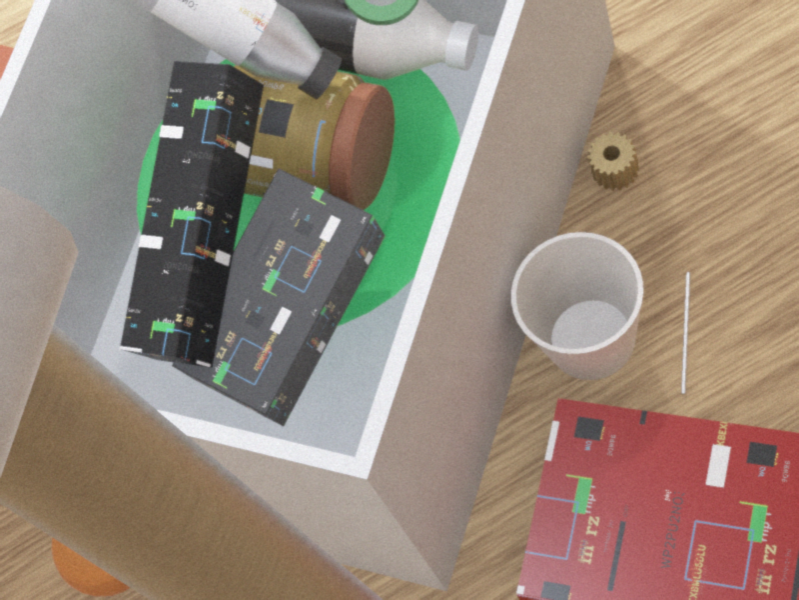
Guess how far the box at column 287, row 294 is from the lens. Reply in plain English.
About 113.1 cm.

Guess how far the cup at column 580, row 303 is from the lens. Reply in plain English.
The camera is 124.5 cm from the cup at column 580, row 303.

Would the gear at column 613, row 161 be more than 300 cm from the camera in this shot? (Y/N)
N.

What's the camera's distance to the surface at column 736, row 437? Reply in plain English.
117.0 cm or so.

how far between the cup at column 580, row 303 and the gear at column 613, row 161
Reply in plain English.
Roughly 9.8 cm.

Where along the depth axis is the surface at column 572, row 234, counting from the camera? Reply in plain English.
It's roughly 118.7 cm from the lens.

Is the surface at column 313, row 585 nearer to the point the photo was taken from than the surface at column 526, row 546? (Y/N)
Y.

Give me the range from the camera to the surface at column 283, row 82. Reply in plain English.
Maybe 119.9 cm.

